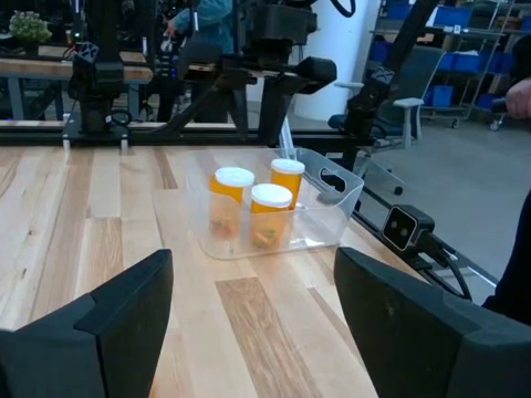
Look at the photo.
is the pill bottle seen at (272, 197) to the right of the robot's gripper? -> Yes.
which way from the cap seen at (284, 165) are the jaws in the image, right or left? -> left
